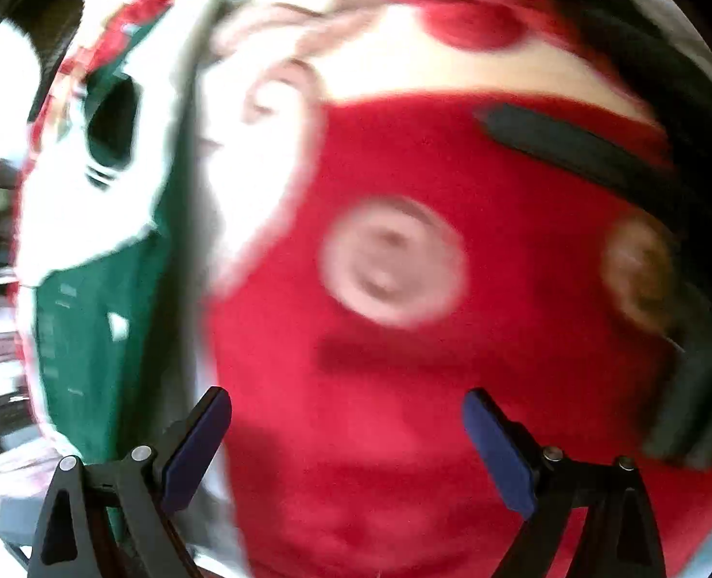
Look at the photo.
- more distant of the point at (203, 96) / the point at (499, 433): The point at (203, 96)
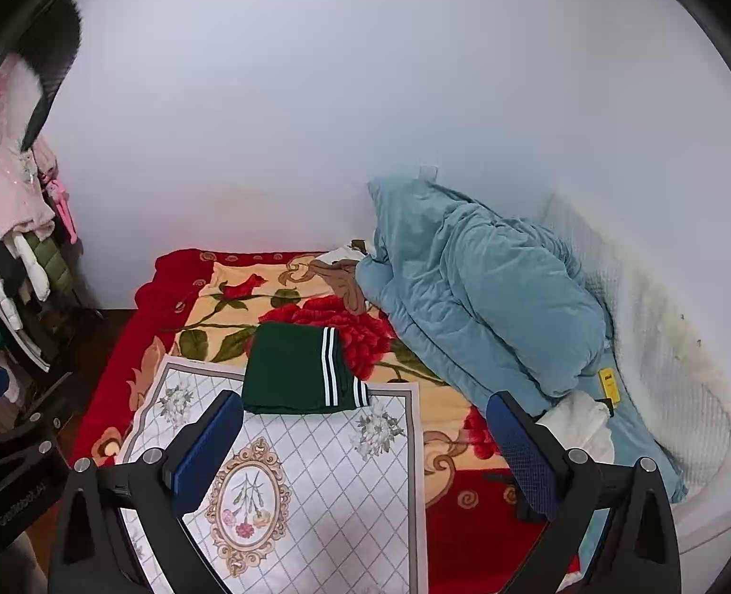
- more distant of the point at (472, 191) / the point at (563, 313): The point at (472, 191)
